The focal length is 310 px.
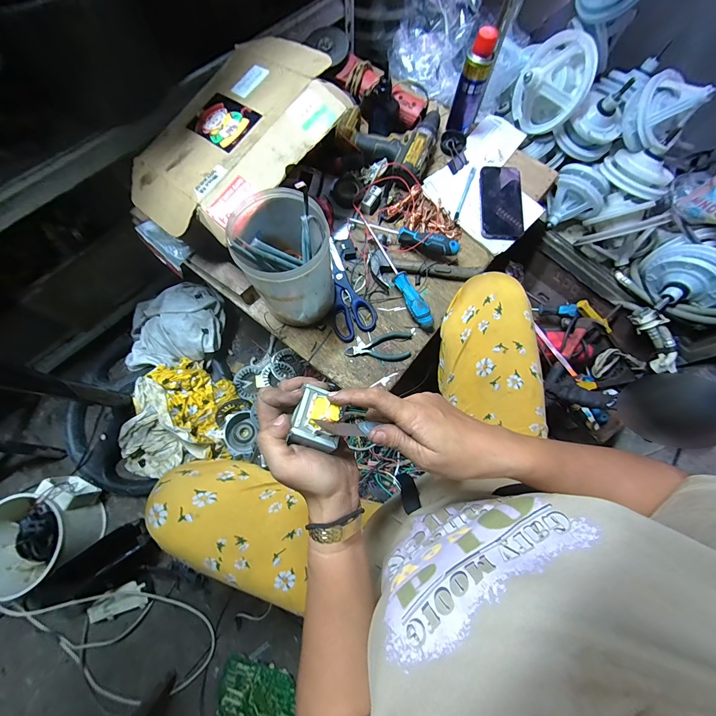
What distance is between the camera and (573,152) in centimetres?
71.4

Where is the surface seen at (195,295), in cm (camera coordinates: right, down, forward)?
(-43.5, -16.6, 82.8)

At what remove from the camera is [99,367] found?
0.86 metres

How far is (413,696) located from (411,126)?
2.749 ft

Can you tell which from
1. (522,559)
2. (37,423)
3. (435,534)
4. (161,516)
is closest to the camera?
(522,559)

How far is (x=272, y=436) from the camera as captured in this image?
250 millimetres

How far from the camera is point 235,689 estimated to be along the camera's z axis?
651 mm

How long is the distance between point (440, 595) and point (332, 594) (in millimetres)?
95

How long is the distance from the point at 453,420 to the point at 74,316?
3.024ft

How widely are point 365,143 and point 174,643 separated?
1.15 meters

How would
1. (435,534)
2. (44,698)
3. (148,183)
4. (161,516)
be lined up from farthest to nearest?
(44,698) → (148,183) → (161,516) → (435,534)

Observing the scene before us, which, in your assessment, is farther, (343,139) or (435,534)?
(343,139)

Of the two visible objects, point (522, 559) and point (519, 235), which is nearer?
point (522, 559)

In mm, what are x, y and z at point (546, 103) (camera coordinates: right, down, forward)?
(416, -562, 686)

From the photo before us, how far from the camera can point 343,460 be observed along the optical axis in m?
0.29

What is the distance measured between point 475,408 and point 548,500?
26.1 cm

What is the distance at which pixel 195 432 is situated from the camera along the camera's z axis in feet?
2.49

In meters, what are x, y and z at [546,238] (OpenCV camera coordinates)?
(0.478, -0.302, 0.785)

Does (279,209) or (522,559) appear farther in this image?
(279,209)

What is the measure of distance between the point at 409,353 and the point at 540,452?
0.957 feet

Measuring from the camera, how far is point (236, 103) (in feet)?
1.62

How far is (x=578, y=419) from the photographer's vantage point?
71.8cm

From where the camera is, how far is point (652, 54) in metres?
0.68
